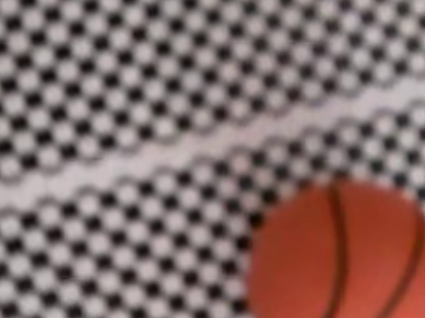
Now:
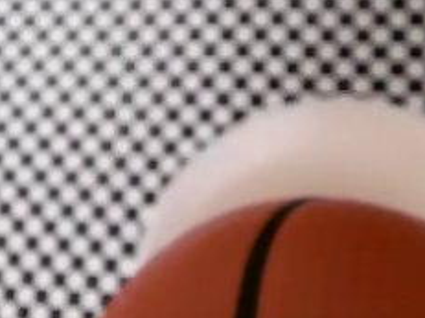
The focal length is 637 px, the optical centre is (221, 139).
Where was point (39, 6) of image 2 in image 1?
out of view
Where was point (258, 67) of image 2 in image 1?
out of view
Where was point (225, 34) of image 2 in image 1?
out of view
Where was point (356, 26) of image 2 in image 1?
out of view
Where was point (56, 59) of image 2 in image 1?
out of view
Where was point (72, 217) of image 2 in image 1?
out of view
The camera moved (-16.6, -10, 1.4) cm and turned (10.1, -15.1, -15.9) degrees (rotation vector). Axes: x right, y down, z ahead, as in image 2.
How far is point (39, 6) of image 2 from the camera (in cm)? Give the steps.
Same point in image 1: out of view, so can't triangulate
Depth: about 26.7 cm
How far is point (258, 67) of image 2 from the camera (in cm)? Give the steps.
Same point in image 1: out of view, so can't triangulate
Depth: about 24.4 cm
